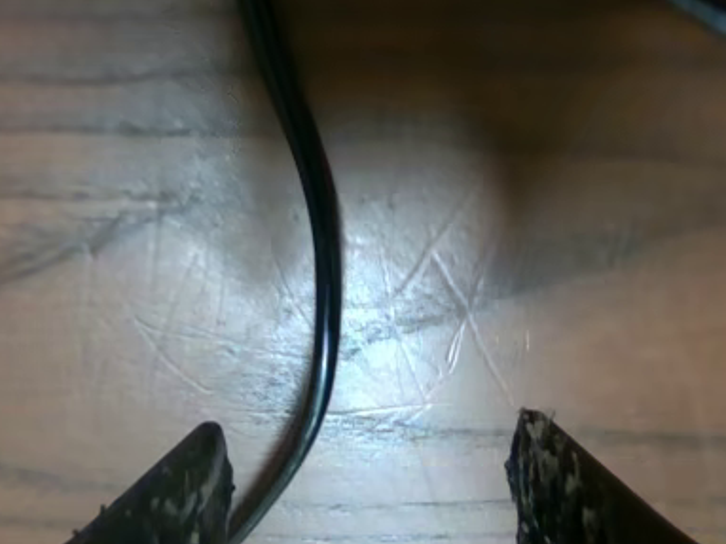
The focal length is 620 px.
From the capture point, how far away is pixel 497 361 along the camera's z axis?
4.90 inches

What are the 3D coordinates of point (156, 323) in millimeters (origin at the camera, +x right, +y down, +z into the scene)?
(-40, 10, 119)

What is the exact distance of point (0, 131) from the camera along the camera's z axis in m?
0.101

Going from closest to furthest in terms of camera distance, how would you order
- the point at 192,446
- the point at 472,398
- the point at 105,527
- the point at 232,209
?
the point at 105,527 → the point at 192,446 → the point at 232,209 → the point at 472,398

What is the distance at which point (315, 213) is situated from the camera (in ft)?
0.353

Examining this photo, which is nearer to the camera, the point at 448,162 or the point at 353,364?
the point at 448,162

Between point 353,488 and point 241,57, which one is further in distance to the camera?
point 353,488

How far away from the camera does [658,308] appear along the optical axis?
11.9cm

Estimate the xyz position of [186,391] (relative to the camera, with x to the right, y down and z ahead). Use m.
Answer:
(-0.037, 0.025, 0.128)

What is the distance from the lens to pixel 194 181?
105 millimetres

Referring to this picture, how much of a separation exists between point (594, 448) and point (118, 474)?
4.20 inches

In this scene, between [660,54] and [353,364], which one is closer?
[660,54]

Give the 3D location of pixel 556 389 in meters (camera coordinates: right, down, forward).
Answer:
(0.040, 0.024, 0.128)

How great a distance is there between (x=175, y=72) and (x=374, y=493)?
0.100 metres

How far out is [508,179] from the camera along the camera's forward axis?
0.347ft

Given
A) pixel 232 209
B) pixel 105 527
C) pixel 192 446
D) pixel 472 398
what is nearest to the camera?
pixel 105 527

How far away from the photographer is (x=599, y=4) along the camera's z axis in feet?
0.303

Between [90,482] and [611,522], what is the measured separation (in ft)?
0.387

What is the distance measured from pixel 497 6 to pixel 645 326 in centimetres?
6.8

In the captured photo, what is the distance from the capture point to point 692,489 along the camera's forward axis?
0.470ft

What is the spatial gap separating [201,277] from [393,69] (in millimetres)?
51

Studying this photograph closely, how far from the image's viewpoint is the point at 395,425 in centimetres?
13.2
